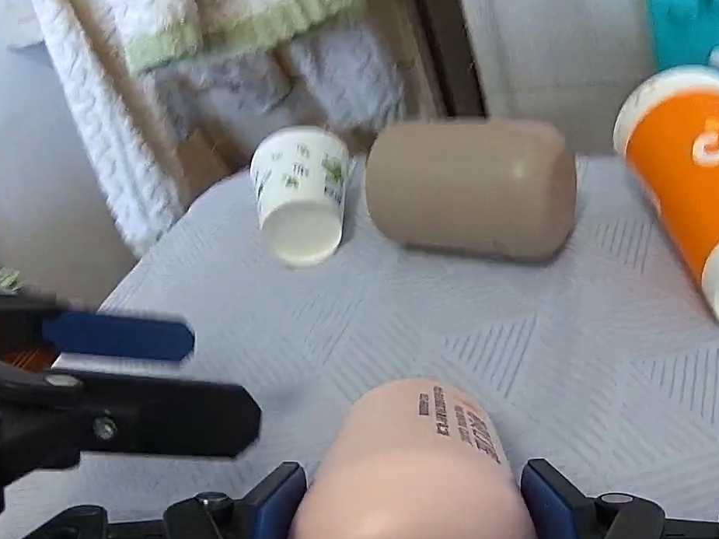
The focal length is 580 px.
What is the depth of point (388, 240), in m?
0.37
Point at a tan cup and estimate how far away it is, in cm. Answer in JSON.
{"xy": [472, 198], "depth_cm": 29.7}
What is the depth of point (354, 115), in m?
1.08
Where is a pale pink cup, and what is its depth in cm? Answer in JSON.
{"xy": [416, 525], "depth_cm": 10.5}
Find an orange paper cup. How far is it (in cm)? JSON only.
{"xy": [715, 190], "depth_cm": 23.7}
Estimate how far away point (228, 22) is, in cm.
67.6
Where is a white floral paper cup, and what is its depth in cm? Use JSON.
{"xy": [301, 198], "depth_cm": 34.6}
